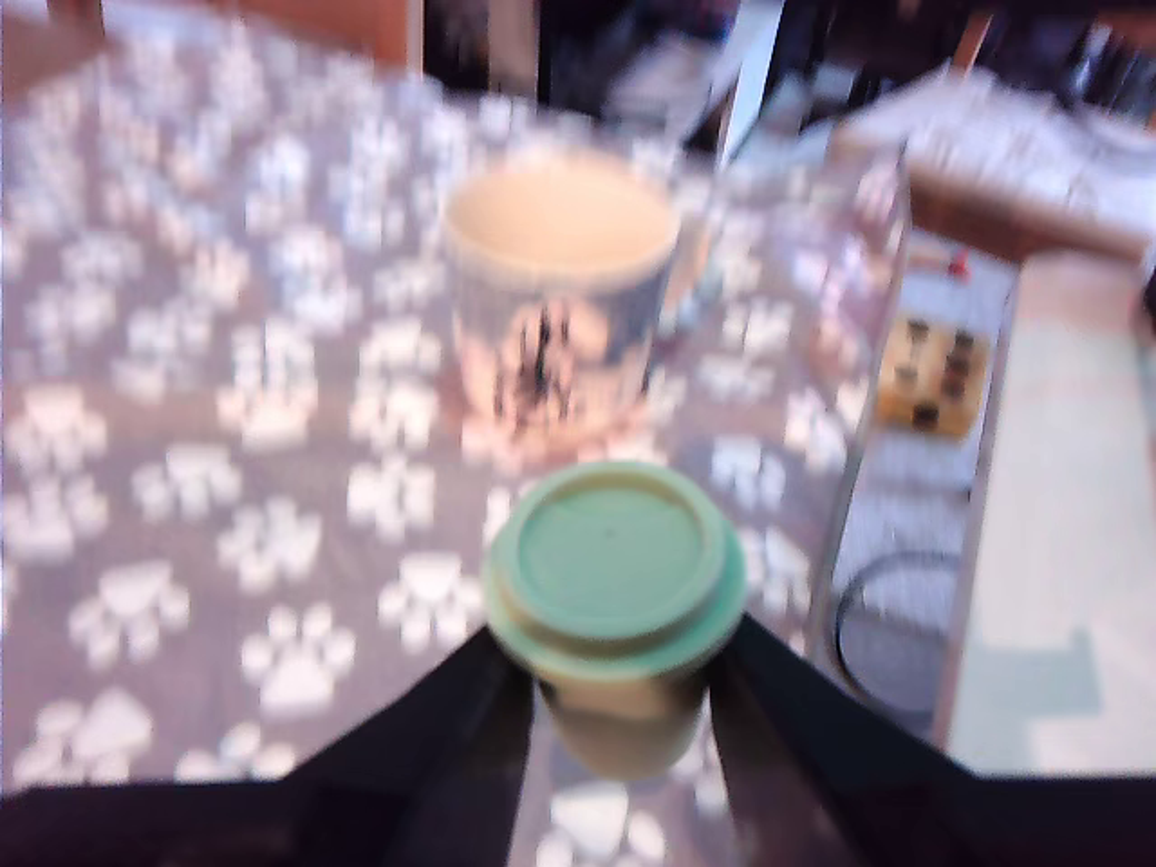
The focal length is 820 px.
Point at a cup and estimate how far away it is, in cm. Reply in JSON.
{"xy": [616, 586], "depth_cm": 9.9}
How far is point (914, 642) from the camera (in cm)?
101.9
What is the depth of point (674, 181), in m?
0.457
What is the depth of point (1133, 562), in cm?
28.7
